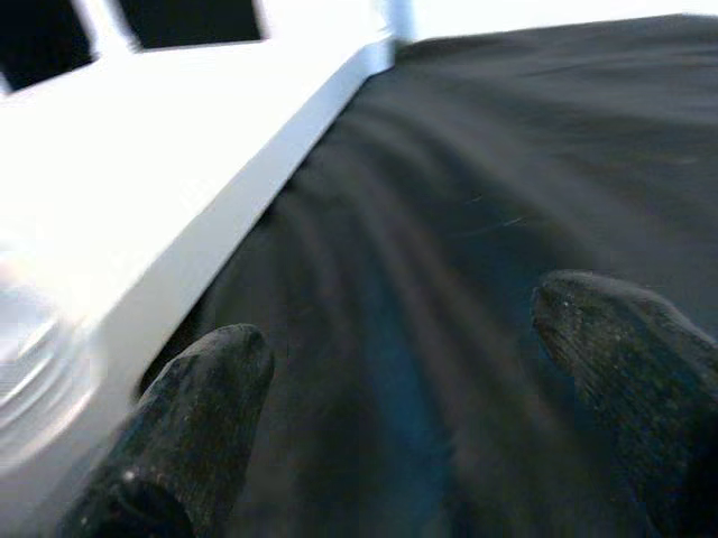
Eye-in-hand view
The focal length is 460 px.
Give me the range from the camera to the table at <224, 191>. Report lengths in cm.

21.4 centimeters

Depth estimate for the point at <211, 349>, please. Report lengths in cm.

8.2 centimeters

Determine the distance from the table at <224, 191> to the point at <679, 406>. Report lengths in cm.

19.4 centimeters

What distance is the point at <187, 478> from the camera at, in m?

0.063 meters

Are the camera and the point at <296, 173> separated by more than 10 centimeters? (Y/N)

Y

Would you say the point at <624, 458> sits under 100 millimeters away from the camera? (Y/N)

Y

